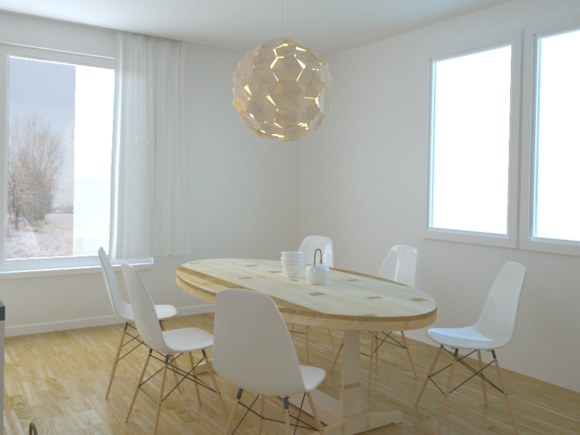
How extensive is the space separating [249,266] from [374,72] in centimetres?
238

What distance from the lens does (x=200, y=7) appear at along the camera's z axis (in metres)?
4.30

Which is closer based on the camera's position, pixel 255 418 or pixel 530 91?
pixel 255 418

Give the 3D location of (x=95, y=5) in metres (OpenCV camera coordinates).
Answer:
(-1.53, -1.67, 4.33)

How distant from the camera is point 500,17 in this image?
4091mm

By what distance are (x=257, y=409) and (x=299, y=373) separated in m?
1.22

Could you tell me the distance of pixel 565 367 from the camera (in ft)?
12.3

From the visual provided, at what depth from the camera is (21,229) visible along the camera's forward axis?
485 centimetres

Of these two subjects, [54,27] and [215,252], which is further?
[215,252]

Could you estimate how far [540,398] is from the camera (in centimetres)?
357

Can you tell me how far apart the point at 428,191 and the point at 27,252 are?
11.5ft

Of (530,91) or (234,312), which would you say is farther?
(530,91)

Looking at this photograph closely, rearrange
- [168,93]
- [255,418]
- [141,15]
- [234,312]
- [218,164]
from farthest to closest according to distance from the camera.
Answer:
[218,164], [168,93], [141,15], [255,418], [234,312]

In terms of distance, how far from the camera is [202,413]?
326cm

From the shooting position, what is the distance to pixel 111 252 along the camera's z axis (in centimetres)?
513

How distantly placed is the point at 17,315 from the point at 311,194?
3.08 metres

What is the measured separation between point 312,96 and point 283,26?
1880 millimetres

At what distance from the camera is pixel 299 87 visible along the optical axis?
314 cm

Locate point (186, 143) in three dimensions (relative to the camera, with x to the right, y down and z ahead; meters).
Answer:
(-1.02, -0.73, 5.47)

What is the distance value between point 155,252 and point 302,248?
59.6 inches

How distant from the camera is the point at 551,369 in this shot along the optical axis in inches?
151

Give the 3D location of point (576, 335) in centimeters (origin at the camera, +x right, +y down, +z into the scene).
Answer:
(188, 78, 369)

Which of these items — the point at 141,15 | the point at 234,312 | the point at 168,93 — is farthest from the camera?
the point at 168,93
